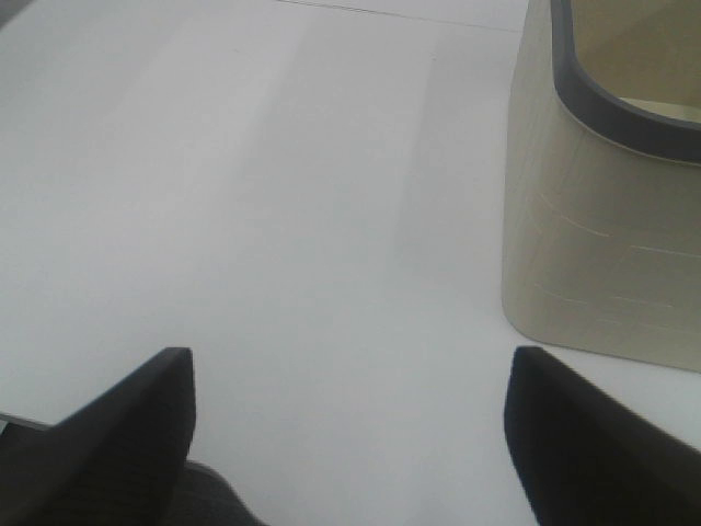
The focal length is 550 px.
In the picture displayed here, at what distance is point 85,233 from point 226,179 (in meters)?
0.121

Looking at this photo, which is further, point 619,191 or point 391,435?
point 391,435

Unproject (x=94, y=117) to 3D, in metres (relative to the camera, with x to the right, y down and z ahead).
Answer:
(-0.247, -0.122, 0.533)

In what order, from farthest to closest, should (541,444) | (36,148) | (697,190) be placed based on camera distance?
(36,148)
(697,190)
(541,444)

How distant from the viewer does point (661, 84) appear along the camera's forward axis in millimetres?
547

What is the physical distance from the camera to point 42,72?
57.4cm

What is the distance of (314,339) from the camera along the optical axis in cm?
39.0

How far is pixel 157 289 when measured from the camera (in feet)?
1.355

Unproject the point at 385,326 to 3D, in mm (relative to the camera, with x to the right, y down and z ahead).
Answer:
(25, 60, 398)

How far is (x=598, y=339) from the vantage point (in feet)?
1.205

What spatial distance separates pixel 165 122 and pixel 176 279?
190 millimetres

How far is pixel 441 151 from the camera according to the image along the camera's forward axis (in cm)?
51.7

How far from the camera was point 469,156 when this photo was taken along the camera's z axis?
0.514 meters

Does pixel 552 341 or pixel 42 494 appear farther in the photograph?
pixel 552 341

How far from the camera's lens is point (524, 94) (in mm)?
419

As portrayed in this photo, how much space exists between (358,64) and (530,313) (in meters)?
0.354

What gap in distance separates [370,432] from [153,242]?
0.745ft

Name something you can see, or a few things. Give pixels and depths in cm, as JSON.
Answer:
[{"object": "beige basket", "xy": [592, 242], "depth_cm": 29.3}]
